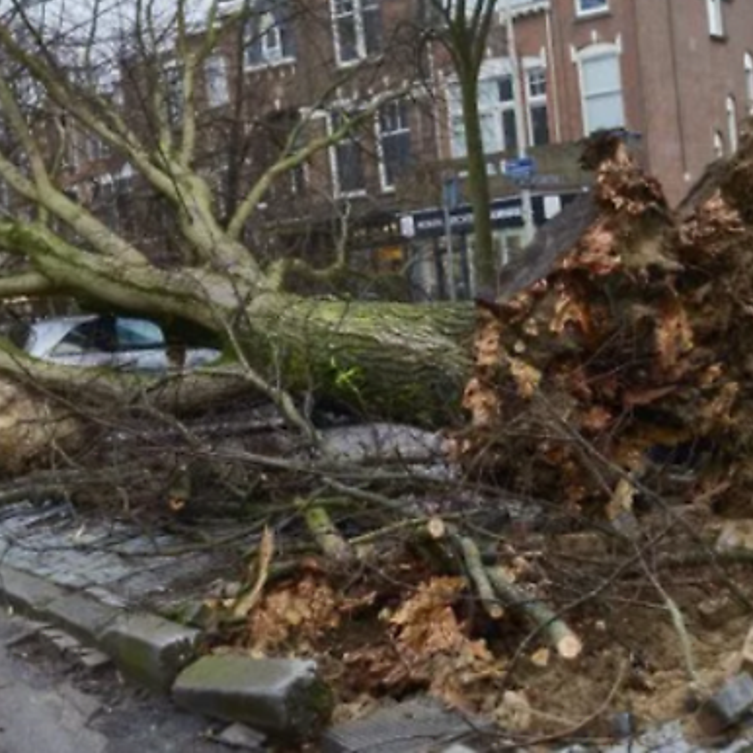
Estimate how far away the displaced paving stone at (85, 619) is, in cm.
600.8
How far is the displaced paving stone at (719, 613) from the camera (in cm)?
466.8
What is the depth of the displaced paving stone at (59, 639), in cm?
589.1
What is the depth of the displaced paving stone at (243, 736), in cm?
446.5
